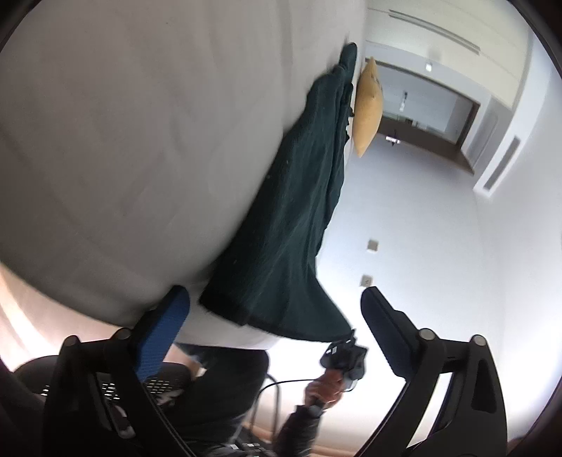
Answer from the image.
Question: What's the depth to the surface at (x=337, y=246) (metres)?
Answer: around 2.04 meters

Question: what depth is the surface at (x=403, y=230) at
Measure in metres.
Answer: around 2.05 meters

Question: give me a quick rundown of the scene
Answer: Fisheye wrist view of a large pale grey-white padded surface, likely a bed, with a dark green cloth lying along its edge. A tan-yellow cushion is further back, near a doorway or opening in a white-walled room. At the bottom, someone's hand holds another dark device with a cable, and part of a keyboard shows at the lower left.

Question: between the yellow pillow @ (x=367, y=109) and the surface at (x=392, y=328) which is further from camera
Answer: the yellow pillow @ (x=367, y=109)

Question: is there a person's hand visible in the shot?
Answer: Yes, a hand is visible near the bottom, holding a dark device.

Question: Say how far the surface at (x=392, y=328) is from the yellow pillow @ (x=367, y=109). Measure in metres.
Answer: around 0.99 meters

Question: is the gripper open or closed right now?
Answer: Open

